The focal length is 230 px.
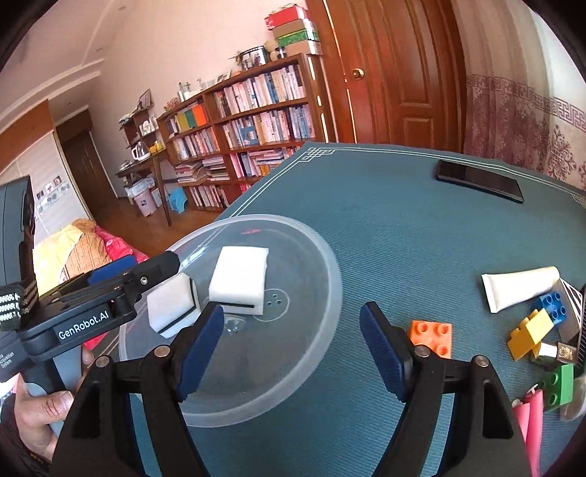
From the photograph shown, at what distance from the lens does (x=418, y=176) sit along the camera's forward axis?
12.60 inches

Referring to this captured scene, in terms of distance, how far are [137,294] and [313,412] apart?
0.14m

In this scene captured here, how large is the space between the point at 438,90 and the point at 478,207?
3.475 feet

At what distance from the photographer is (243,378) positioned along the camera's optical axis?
0.15m

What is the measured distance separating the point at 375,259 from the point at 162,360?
0.20 m

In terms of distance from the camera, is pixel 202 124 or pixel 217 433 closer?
pixel 217 433

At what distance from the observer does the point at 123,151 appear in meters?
2.79

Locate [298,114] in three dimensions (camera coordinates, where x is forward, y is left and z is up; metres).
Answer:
(1.181, -0.035, 0.721)

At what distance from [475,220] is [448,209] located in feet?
0.14

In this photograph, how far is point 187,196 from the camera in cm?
221.4

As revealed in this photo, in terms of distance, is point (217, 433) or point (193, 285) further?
point (193, 285)

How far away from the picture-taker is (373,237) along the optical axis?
0.24 m

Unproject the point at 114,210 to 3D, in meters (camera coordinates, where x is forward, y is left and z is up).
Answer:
(3.561, 3.667, 0.598)

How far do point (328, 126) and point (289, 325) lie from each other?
126.5 cm

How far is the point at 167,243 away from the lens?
183.2cm

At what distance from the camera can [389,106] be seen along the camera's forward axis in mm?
1011

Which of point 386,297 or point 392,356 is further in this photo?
point 386,297

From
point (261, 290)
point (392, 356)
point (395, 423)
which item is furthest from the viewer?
point (261, 290)

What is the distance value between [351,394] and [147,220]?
3011 millimetres

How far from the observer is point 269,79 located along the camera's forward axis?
1109 millimetres

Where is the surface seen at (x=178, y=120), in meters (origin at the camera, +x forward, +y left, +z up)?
(1.682, 1.045, 1.086)

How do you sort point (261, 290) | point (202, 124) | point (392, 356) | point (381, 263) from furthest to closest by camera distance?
point (202, 124), point (381, 263), point (261, 290), point (392, 356)

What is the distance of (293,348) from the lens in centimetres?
16.0
